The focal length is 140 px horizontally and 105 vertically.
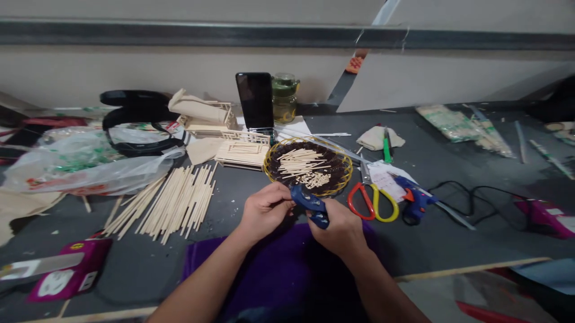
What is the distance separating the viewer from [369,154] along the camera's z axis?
0.426m

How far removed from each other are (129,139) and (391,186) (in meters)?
0.725

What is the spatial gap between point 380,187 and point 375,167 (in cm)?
7.4

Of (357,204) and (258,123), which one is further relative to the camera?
(258,123)

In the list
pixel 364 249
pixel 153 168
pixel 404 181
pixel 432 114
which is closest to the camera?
pixel 364 249

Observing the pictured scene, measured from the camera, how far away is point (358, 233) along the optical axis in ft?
0.761

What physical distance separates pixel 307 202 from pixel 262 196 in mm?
70

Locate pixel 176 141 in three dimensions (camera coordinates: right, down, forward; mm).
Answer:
(-288, -77, 391)

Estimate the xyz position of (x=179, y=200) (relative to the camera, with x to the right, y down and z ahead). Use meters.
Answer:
(-0.235, 0.116, 0.329)

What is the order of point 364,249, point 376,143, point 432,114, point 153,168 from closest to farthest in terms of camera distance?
point 364,249 → point 153,168 → point 376,143 → point 432,114

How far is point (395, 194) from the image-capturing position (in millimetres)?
353

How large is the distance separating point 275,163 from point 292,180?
7.2 centimetres

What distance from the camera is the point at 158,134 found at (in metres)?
0.421

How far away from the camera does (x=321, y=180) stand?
351 millimetres

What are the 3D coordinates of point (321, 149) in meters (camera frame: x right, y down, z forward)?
(0.115, -0.049, 0.403)

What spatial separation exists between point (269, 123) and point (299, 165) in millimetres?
174

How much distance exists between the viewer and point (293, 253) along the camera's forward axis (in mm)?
270

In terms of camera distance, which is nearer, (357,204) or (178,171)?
(357,204)

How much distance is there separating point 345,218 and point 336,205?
29mm

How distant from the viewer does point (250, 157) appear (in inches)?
13.75

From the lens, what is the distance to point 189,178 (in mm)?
361

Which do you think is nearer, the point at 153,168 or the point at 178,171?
the point at 153,168

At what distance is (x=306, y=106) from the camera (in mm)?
555
